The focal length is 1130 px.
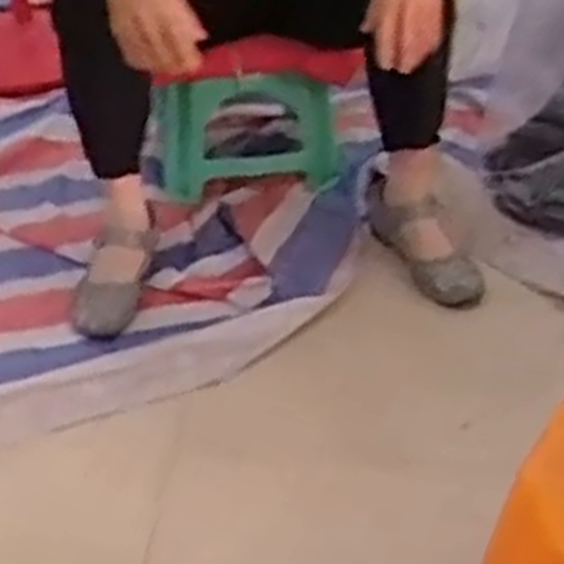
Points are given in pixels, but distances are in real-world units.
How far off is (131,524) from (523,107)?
902 millimetres

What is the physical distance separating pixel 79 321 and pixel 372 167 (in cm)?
47.4

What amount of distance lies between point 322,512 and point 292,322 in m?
0.266

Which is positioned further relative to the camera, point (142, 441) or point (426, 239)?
point (426, 239)

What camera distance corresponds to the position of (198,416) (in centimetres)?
127.9

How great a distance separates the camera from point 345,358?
134.3 centimetres

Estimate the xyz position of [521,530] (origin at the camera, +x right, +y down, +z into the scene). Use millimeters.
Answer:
(112, 116, 520)

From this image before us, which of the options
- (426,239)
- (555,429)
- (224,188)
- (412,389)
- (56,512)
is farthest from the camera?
(224,188)

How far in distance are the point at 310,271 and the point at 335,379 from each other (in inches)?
6.70

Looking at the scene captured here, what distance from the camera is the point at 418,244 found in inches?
56.66

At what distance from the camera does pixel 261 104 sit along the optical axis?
178.3cm

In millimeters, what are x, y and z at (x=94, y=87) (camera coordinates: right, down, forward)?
(-253, -263, 1548)

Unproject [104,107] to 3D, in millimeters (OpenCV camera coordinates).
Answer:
(-247, -242, 1586)

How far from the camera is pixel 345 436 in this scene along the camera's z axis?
1264 millimetres

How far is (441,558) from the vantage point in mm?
1204

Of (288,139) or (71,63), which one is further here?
(288,139)

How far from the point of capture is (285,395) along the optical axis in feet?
4.277

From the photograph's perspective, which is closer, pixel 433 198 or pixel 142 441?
pixel 142 441

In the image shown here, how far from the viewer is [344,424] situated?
1.277 metres

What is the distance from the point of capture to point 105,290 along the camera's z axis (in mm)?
1453

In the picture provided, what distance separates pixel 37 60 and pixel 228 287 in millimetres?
777

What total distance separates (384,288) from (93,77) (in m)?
0.492

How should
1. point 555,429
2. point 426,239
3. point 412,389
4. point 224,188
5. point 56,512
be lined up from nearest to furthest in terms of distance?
1. point 555,429
2. point 56,512
3. point 412,389
4. point 426,239
5. point 224,188
